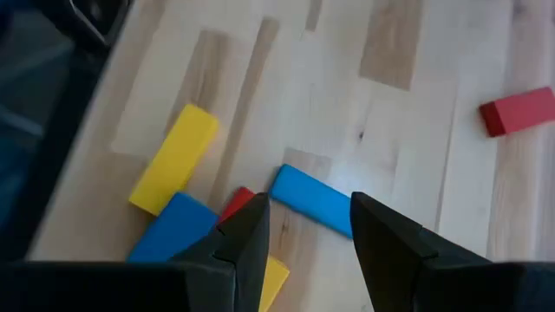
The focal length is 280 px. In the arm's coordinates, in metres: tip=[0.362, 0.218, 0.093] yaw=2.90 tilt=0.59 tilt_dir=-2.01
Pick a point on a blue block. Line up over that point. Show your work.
Blue block: pixel (297, 190)
Going straight down, the gripper lands at: (278, 212)
Gap right in the picture ~ 0.012 m
Gap up in the picture ~ 0.015 m
Picture right, in the arm's axes = (cos(yaw), sin(yaw)) = (cos(2.90), sin(2.90)) = (-0.971, 0.239)
Picture up, in the arm's axes = (-sin(yaw), cos(yaw)) = (-0.239, -0.971)
Move = gap right * picture right + gap up * picture up = 0.012 * (-0.971, 0.239) + 0.015 * (-0.239, -0.971) = (-0.015, -0.012) m
New position = tip + move = (0.362, 0.218) + (-0.015, -0.012) = (0.347, 0.206) m
Distance to move = sqrt((-0.015)**2 + (-0.012)**2) = 0.019 m
Lined up before moving (within 0.02 m)? 0.019 < 0.02, so yes
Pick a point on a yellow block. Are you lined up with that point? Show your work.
Yellow block: pixel (168, 172)
Going straight down, the gripper lands at: (278, 212)
Gap right in the picture ~ -0.074 m
Gap up in the picture ~ 0.025 m
Picture right, in the arm's axes = (cos(yaw), sin(yaw)) = (cos(2.90), sin(2.90)) = (-0.971, 0.239)
Picture up, in the arm's axes = (-sin(yaw), cos(yaw)) = (-0.239, -0.971)
Move = gap right * picture right + gap up * picture up = -0.074 * (-0.971, 0.239) + 0.025 * (-0.239, -0.971) = (0.066, -0.042) m
New position = tip + move = (0.362, 0.218) + (0.066, -0.042) = (0.428, 0.176) m
Distance to move = sqrt(0.066**2 + (-0.042)**2) = 0.078 m
Lined up (within 0.02 m)? 0.078 >= 0.02, so no
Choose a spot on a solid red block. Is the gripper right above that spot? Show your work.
Solid red block: pixel (521, 111)
Going straight down, the gripper lands at: (278, 212)
Gap right in the picture ~ 0.201 m
Gap up in the picture ~ 0.083 m
Picture right, in the arm's axes = (cos(yaw), sin(yaw)) = (cos(2.90), sin(2.90)) = (-0.971, 0.239)
Picture up, in the arm's axes = (-sin(yaw), cos(yaw)) = (-0.239, -0.971)
Move = gap right * picture right + gap up * picture up = 0.201 * (-0.971, 0.239) + 0.083 * (-0.239, -0.971) = (-0.215, -0.033) m
New position = tip + move = (0.362, 0.218) + (-0.215, -0.033) = (0.147, 0.185) m
Distance to move = sqrt((-0.215)**2 + (-0.033)**2) = 0.218 m
Lined up (within 0.02 m)? 0.218 >= 0.02, so no
